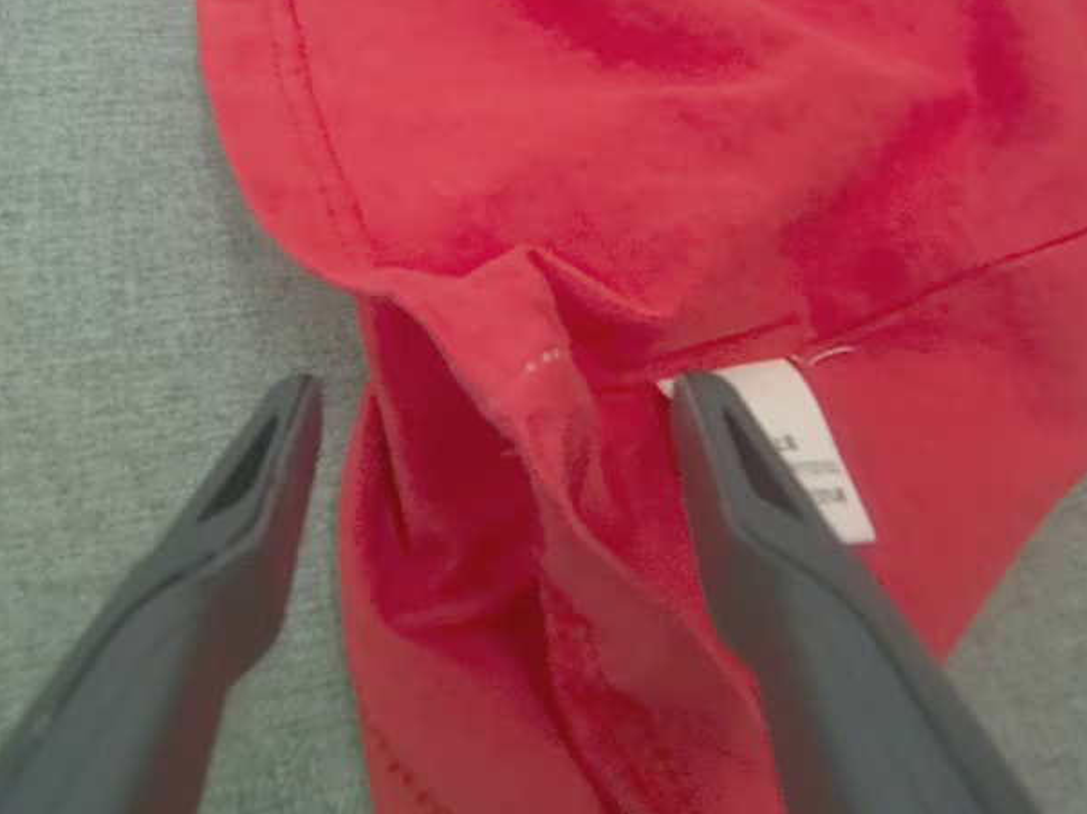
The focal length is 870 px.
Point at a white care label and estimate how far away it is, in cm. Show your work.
Location: (770, 381)
Opposite edges: (750, 363), (871, 523)
Size in the image = sqrt((871 - 750)^2 + (523 - 363)^2) = 201 px
Real size ≈ 3.1 cm
Depth = focal length * real size / size in the image = 870 * 3.1 / 201 = 13.4 cm
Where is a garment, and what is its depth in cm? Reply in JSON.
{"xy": [746, 62], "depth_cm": 14.9}
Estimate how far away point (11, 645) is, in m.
0.10
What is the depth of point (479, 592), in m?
0.11
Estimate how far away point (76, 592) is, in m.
0.11
